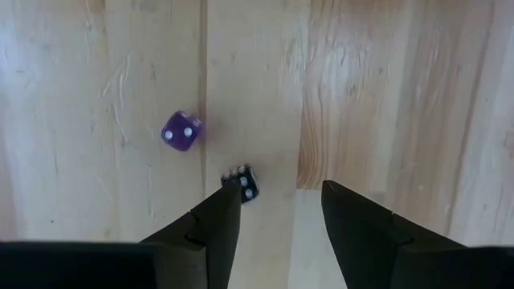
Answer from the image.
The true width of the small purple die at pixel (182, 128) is 1.3 cm.
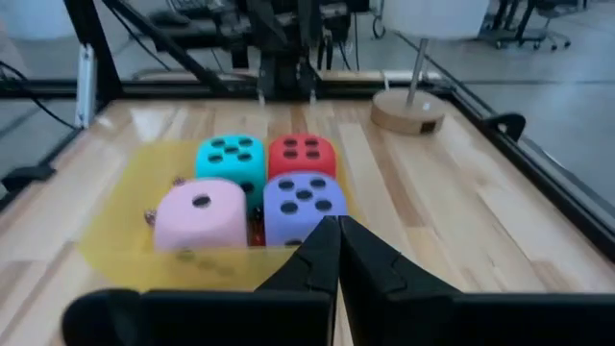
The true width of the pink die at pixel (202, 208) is 7.9 cm.
